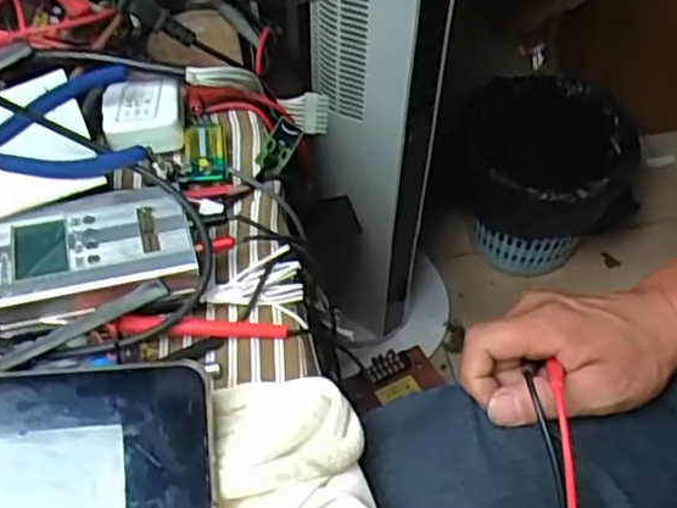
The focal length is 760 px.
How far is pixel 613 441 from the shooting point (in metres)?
0.42

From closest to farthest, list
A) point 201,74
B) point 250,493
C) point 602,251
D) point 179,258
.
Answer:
point 250,493
point 179,258
point 201,74
point 602,251

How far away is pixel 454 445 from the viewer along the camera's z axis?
1.299 feet

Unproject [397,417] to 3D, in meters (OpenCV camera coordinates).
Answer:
(0.033, 0.091, 0.424)

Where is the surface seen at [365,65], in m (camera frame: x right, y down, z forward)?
(0.028, -0.193, 0.784)

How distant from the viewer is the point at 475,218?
1.13 metres

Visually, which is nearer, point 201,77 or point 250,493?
point 250,493

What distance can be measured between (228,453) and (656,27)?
3.819 feet

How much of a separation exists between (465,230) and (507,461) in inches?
31.87

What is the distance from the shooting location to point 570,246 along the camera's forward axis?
1.19 m

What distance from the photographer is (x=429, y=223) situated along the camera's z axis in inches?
45.86

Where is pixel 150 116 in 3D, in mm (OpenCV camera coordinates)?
(-112, -82, 456)

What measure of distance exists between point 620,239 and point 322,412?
1010 millimetres

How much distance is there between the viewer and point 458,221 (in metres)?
1.15

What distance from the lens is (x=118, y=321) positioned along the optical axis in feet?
1.26

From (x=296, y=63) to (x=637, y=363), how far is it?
833 millimetres

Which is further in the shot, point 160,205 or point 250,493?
point 160,205

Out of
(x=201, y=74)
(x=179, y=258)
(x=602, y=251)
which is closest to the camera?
(x=179, y=258)

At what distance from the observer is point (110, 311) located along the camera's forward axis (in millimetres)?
376

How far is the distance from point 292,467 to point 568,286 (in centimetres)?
100.7

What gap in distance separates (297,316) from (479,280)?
0.84m

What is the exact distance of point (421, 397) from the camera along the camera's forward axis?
44.0cm

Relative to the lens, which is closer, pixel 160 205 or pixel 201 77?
pixel 160 205
